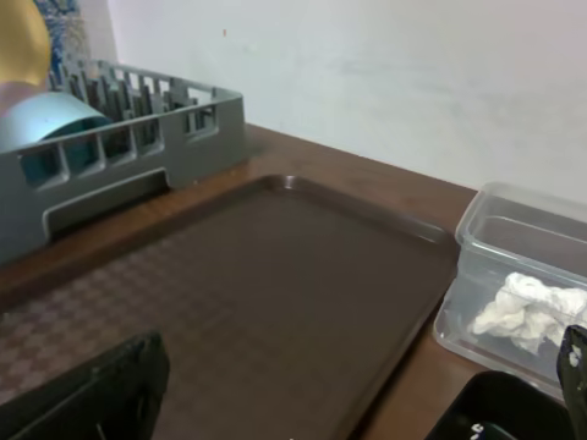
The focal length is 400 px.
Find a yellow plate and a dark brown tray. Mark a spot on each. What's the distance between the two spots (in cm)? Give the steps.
Yellow plate: at (9, 44), depth ≈ 48.2 cm
Dark brown tray: at (286, 285), depth ≈ 37.5 cm
Gap in the image plane ≈ 45.2 cm
Depth gap = 48.2 - 37.5 = 10.7 cm
Straight-line distance = sqrt(gap in the image plane^2 + depth gap^2) = sqrt(45.2^2 + 10.7^2) = 46.4 cm
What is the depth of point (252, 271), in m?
0.389
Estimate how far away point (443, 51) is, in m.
0.558
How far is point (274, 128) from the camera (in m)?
0.773
